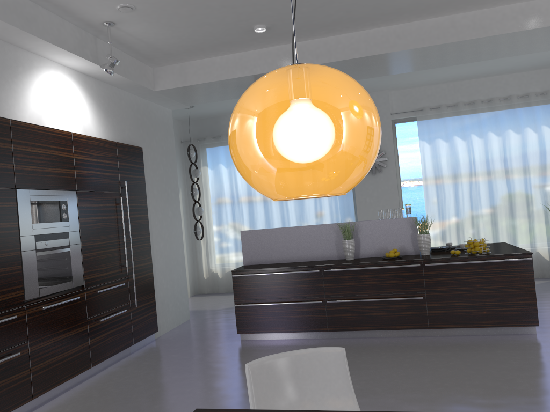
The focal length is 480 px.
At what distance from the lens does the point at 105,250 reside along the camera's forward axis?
5204 millimetres

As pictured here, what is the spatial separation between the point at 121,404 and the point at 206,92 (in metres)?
4.03

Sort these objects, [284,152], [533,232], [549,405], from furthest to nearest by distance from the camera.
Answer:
[533,232] > [549,405] > [284,152]

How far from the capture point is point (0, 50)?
4.11 metres

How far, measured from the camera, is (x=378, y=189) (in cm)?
855

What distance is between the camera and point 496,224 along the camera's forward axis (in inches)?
321

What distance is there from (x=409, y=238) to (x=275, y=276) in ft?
5.41

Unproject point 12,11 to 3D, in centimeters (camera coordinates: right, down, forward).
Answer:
(-214, -158, 387)

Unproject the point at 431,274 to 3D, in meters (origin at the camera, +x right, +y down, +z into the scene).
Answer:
(1.69, 0.75, 5.15)

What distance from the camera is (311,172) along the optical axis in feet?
3.22

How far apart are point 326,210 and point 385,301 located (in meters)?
3.73

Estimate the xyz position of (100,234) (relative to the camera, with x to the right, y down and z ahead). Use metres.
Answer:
(-1.89, 0.31, 5.14)

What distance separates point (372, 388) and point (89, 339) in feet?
9.29

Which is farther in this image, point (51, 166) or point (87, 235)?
point (87, 235)

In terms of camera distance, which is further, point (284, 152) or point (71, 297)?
point (71, 297)

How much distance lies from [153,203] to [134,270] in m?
1.14

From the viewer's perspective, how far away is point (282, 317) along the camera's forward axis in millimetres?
5555

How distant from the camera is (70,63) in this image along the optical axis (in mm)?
4839

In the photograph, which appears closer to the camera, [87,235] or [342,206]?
[87,235]

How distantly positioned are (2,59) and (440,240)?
699 cm

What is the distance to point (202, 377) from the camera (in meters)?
4.51

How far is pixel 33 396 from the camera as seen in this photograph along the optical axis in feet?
13.2

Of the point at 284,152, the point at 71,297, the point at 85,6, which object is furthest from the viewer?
the point at 71,297
